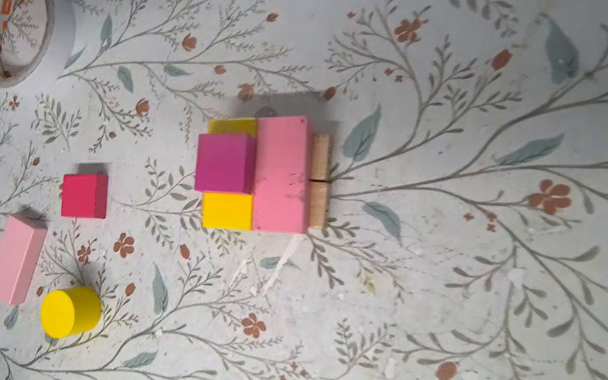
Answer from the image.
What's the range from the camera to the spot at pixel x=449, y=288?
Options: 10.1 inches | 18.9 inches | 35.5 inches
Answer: 10.1 inches
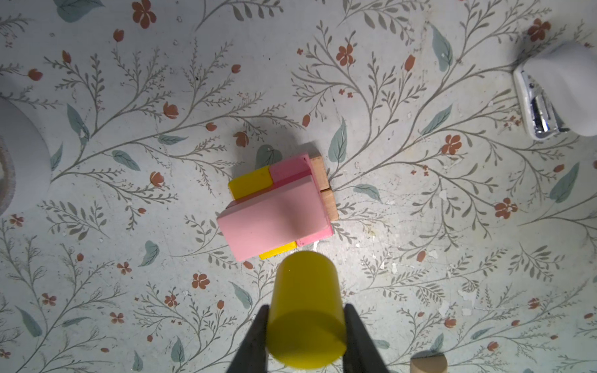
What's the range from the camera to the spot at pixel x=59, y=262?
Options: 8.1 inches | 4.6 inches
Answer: 8.1 inches
